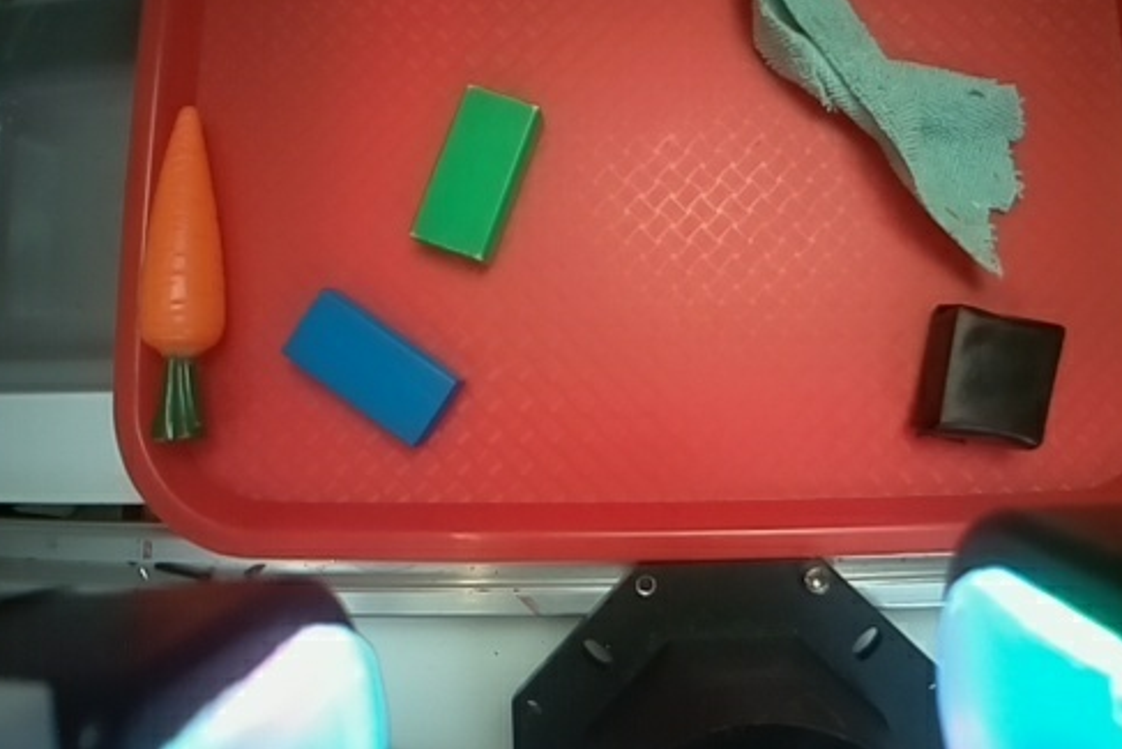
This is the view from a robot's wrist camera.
width across the black box (centimeters) = 4.7
longest extent of the green block at (x=478, y=171) (centimeters) = 6.1
the green block at (x=478, y=171) grip opening (centimeters) = 3.0
camera-to-crumpled cloth distance (centimeters) = 27.6
the whole red tray at (x=685, y=519) distance from the crumpled cloth at (x=890, y=102) (centimeters) = 16.8
